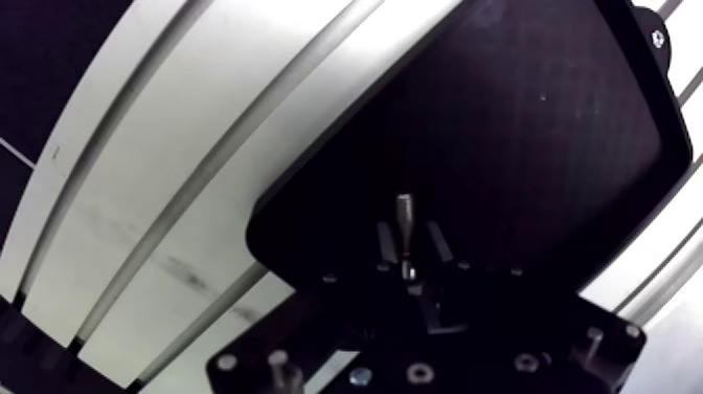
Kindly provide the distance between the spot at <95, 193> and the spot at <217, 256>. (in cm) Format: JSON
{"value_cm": 6.9}
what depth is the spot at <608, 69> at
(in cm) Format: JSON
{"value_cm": 15.2}
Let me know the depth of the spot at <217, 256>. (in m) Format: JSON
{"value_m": 0.188}
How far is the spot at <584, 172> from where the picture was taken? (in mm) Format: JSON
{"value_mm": 172}
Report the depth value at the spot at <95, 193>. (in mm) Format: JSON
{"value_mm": 172}
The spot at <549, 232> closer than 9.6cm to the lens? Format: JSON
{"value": false}
